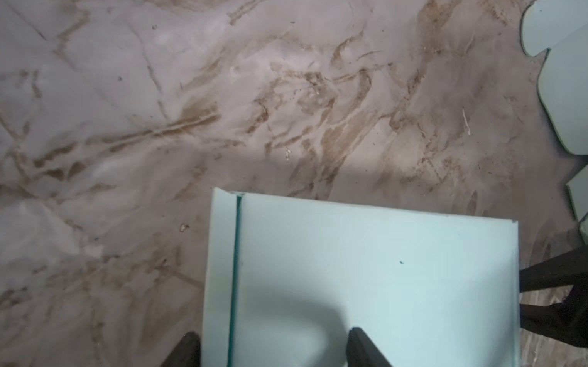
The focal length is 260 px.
| more distant of the spot at [206, 233] / the spot at [392, 127] | the spot at [392, 127] |
| estimated 3D distance, the spot at [206, 233] to the spot at [397, 34] | 17.1 centimetres |
| the spot at [296, 315] camera range | 9.1 centimetres |
| measured depth of the spot at [304, 169] | 14.6 centimetres |
| camera depth of the spot at [397, 34] | 18.5 centimetres |
| depth to the spot at [555, 234] | 23.6 centimetres |
| the spot at [47, 143] observed depth | 9.9 centimetres |
| range the spot at [296, 315] to the spot at [304, 169] | 7.5 centimetres |
